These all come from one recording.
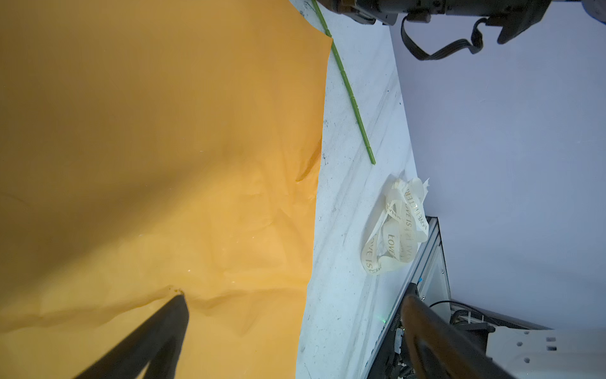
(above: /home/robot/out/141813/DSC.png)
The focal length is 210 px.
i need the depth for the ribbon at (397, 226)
It's roughly 35.5 centimetres from the lens.

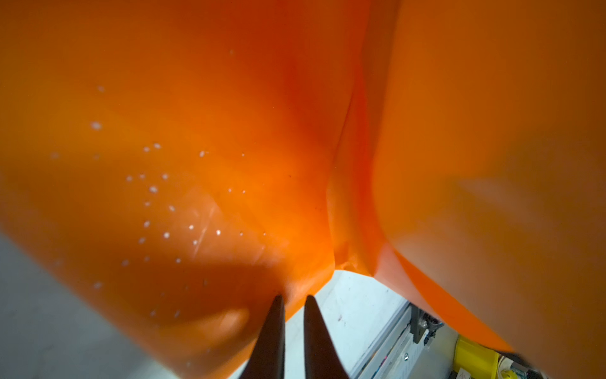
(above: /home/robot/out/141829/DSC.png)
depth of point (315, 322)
7.6 centimetres or so.

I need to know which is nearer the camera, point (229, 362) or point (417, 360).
The closer one is point (229, 362).

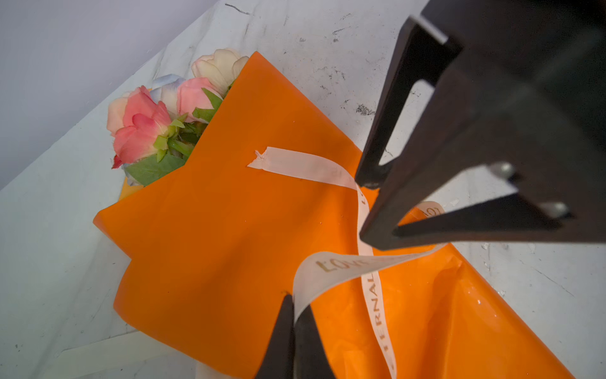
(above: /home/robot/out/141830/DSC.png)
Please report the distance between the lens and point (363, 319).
That's 18.5 centimetres.

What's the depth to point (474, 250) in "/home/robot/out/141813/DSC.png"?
I'd estimate 55.7 centimetres.

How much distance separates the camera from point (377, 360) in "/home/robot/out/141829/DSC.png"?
24.8 centimetres from the camera.

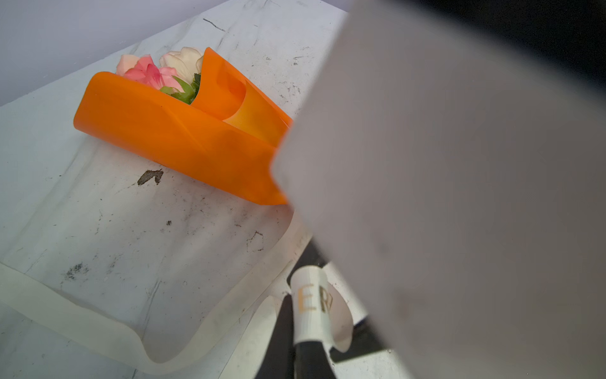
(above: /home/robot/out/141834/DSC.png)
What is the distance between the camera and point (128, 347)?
I'd say 20.1 centimetres.

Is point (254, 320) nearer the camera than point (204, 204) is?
Yes

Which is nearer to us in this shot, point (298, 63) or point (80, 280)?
The closer one is point (80, 280).

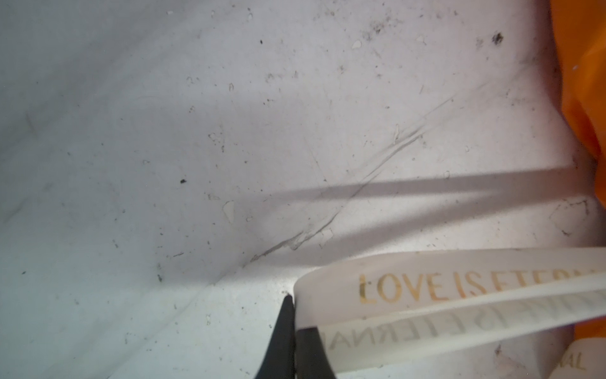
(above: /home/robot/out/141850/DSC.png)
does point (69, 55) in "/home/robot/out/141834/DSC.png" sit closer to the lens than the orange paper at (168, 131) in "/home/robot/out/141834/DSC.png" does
No

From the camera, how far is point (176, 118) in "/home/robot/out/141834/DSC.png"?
Roughly 21.8 centimetres.

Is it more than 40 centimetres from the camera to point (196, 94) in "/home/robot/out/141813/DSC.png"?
No

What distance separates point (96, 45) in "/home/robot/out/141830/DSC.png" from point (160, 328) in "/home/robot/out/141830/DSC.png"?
approx 41.1 centimetres

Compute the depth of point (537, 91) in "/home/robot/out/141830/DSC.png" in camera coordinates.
4.1 centimetres.

